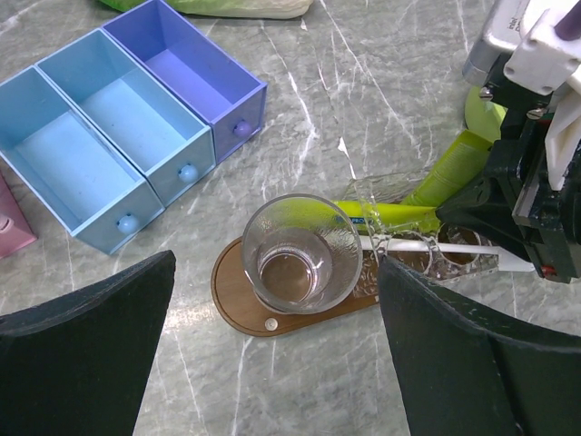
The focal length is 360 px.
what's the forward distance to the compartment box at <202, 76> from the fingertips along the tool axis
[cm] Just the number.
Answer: 32.9
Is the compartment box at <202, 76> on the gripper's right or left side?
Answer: left
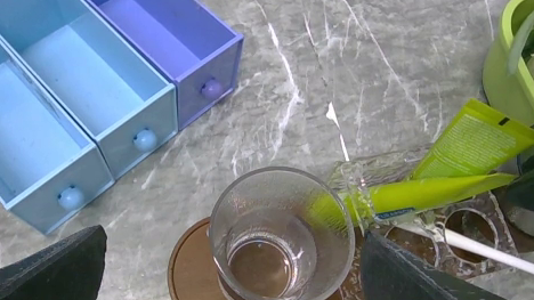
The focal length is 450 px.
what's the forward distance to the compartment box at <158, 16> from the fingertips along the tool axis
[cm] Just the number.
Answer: 34.1
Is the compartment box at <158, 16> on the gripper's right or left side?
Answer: left
